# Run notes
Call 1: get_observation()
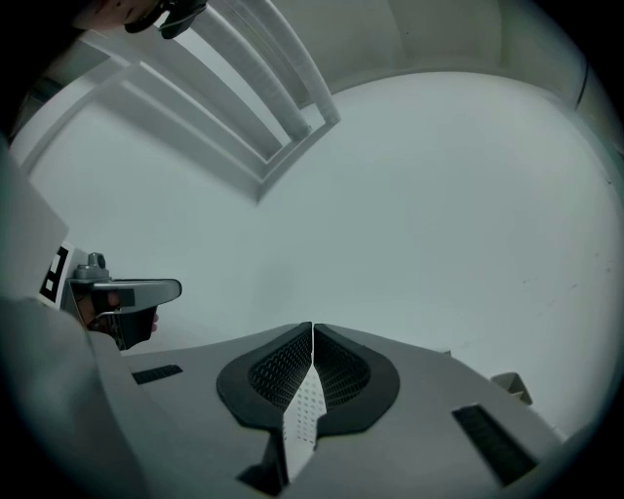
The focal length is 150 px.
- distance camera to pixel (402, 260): 364 mm
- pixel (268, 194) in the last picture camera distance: 745 mm
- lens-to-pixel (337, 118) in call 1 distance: 655 mm
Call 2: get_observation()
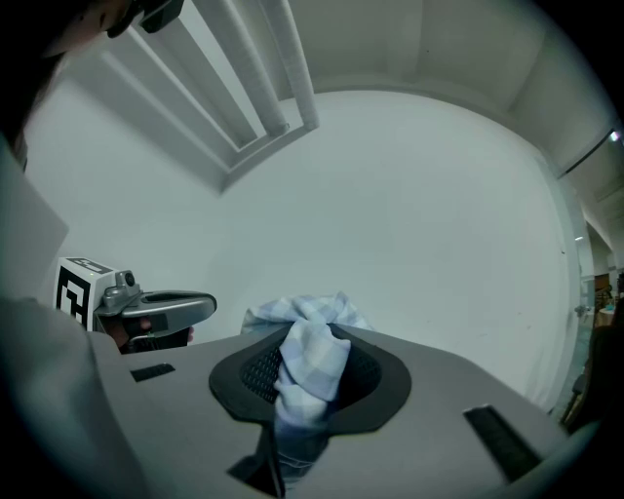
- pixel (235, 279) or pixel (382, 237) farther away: pixel (235, 279)
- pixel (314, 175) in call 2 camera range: 614 mm
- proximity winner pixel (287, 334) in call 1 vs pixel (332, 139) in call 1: pixel (287, 334) in call 1
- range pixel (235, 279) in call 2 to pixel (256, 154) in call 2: 703 mm
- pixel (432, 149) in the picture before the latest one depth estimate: 390 mm
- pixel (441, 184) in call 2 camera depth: 480 mm
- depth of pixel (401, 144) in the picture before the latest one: 457 mm
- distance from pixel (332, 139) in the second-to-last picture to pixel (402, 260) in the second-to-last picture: 665 mm
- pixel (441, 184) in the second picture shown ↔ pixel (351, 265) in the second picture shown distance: 529 mm
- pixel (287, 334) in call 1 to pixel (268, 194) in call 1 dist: 779 mm
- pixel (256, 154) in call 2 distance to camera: 745 mm
